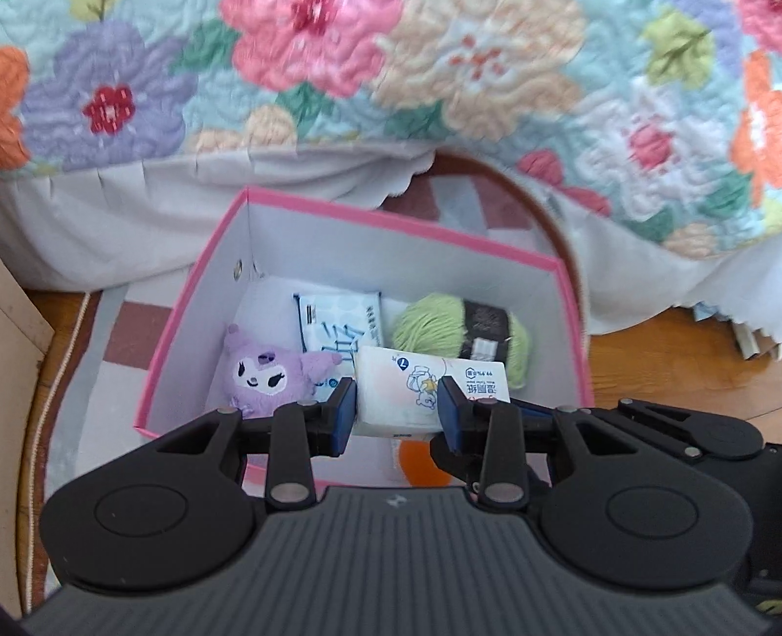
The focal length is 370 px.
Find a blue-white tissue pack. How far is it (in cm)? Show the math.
Position in the image: (343, 323)
Endpoints: (302, 348), (382, 342)
Size in the image = √((382 - 302)² + (348 - 342)²) = 80 px
Actual size ≈ 6.8 cm
Distance from the camera = focal length · actual size / size in the image = 370 · 6.8 / 80 = 31.4 cm
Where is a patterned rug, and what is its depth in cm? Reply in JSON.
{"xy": [91, 427], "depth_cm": 22.3}
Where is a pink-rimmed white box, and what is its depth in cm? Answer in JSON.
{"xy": [278, 246], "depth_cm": 31.8}
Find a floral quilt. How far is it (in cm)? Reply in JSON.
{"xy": [644, 109], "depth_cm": 20.5}
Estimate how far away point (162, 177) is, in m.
0.266
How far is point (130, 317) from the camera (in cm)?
29.1
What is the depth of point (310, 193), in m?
0.367
